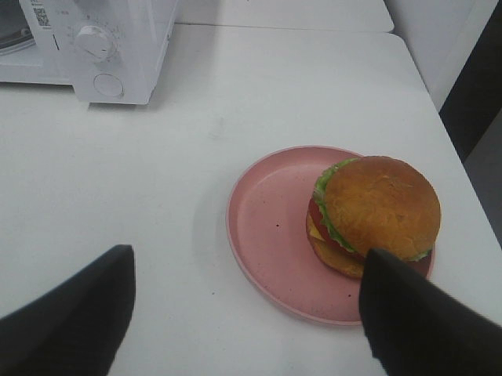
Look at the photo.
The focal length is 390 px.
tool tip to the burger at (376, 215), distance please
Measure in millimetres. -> About 228mm straight-line.
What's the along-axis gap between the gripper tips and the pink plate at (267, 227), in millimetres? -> 263mm or so.
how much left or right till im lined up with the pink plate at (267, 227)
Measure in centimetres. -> Close to 2.2cm to the right.
